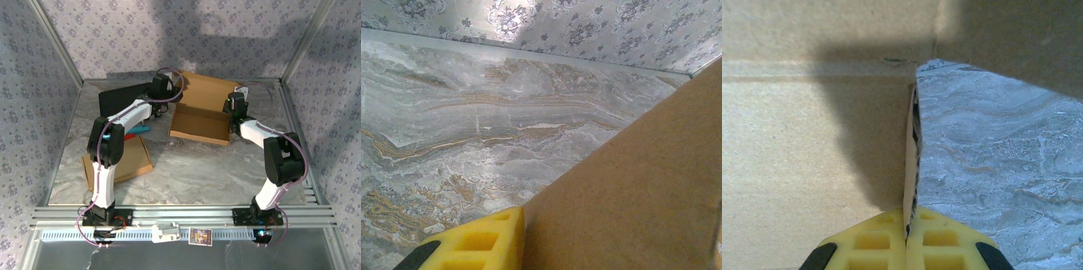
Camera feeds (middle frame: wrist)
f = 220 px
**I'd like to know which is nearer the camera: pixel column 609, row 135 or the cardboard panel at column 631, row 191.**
The cardboard panel at column 631, row 191

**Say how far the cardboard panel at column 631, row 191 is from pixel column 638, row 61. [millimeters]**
Around 489 millimeters

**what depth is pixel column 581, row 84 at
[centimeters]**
Around 35.7 centimeters

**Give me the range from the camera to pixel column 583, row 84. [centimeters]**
Around 36.0 centimeters

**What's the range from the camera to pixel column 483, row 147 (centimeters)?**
Around 24.5 centimeters

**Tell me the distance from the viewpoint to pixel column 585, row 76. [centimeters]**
Around 36.9 centimeters

